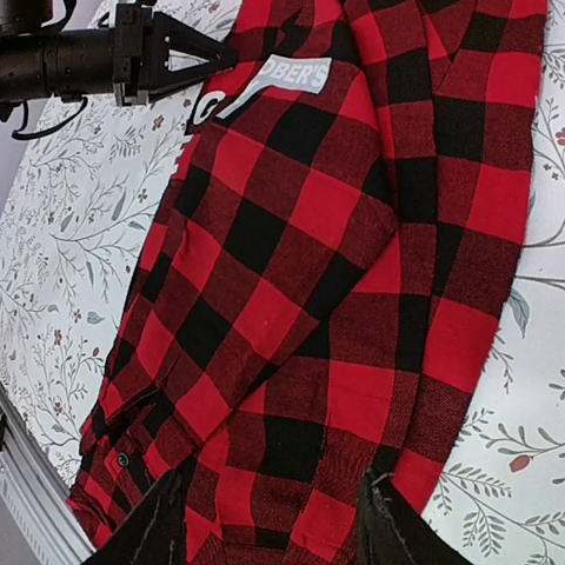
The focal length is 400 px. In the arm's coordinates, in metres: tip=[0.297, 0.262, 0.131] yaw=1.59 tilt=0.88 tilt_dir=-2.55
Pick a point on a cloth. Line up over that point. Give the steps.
Cloth: pixel (337, 234)
Where the gripper would land: (390, 433)
Error right in the picture ≈ -0.021 m
Error up in the picture ≈ 0.104 m
Picture right, in the arm's axes = (cos(yaw), sin(yaw)) = (cos(1.59), sin(1.59)) = (-0.019, 1.000)
Picture up, in the arm's axes = (-sin(yaw), cos(yaw)) = (-1.000, -0.019)
Move = error right × picture right + error up × picture up = -0.021 × (-0.019, 1.000) + 0.104 × (-1.000, -0.019) = (-0.104, -0.023) m
Goal = tip + move = (0.297, 0.262) + (-0.104, -0.023) = (0.193, 0.239) m
Distance to move = √((-0.104)² + (-0.023)²) = 0.107 m
Lined up already (within 0.02 m)? 0.107 ≥ 0.02, so no
